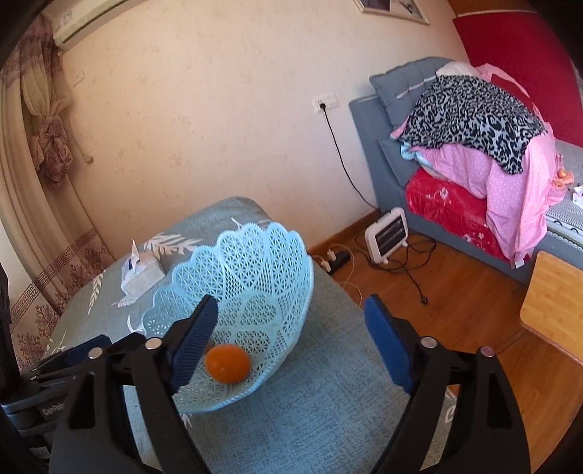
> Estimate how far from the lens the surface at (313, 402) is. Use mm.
Approximately 131 mm.
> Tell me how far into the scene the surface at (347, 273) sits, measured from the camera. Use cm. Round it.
It's 128 cm away.
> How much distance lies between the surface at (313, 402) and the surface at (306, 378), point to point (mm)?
That's roughly 22 mm.
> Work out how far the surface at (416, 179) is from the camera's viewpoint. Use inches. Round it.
It's roughly 44 in from the lens.
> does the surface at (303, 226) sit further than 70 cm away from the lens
Yes.
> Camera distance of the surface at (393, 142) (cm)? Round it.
Somewhere near 113 cm.
